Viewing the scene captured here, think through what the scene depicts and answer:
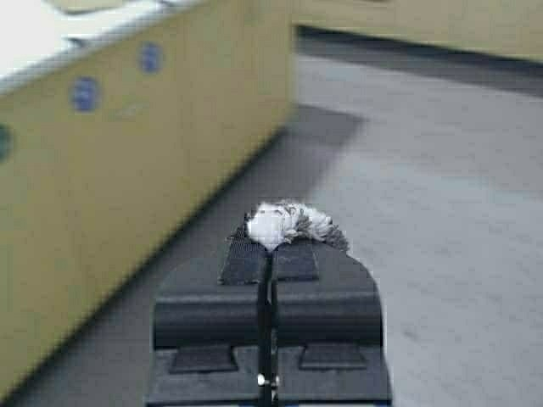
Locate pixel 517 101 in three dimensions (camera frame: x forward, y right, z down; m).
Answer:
(2.846, 1.178, -0.471)

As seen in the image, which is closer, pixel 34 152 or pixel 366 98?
pixel 34 152

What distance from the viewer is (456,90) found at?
296.4 cm

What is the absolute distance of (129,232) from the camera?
1.695 metres

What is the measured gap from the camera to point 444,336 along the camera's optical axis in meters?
1.583

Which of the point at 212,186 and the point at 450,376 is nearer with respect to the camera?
the point at 450,376

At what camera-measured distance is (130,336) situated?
63.41 inches

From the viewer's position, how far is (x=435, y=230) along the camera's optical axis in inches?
77.95

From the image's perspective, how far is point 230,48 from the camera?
6.470 feet

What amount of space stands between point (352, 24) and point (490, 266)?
2217mm

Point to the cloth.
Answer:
(289, 225)

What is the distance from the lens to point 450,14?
321.1 centimetres

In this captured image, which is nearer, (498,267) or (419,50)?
(498,267)

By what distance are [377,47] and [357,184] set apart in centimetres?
159.2

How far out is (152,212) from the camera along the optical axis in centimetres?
178.4

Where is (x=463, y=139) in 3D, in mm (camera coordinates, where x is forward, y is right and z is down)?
(2519, 792, -239)

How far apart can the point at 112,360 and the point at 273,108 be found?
132.2cm

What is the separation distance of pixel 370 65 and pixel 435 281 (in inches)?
72.39
